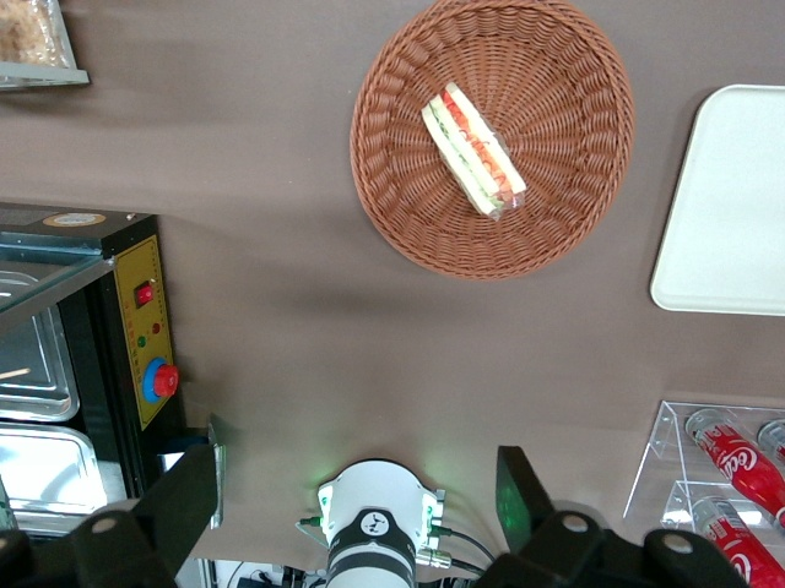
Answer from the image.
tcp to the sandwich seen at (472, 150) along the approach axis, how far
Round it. Approximately 33 cm.
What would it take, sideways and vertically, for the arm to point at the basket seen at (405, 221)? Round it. 3 cm right, then 8 cm up.
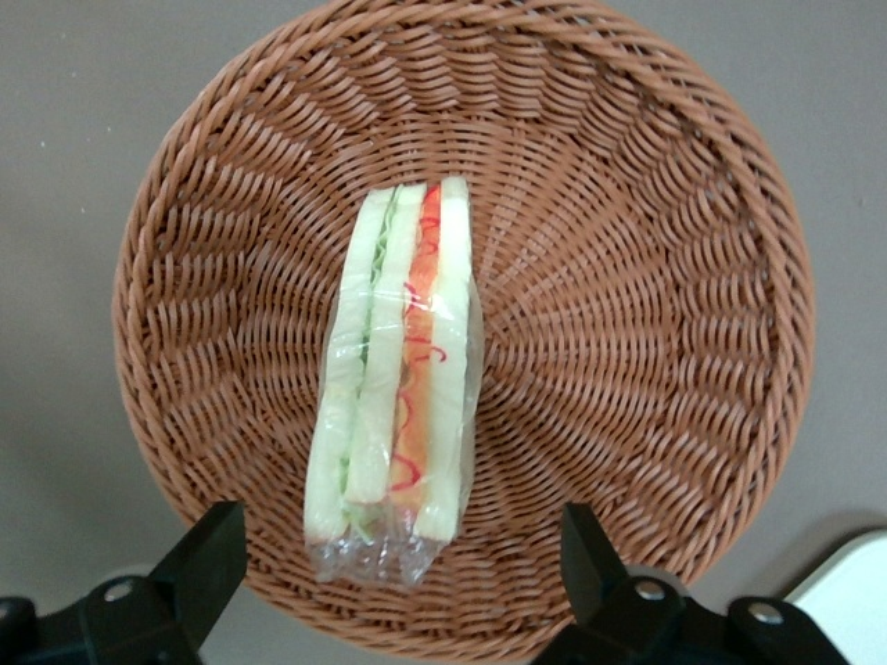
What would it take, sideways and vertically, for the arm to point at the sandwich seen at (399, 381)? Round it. 0 cm left, then 3 cm up.
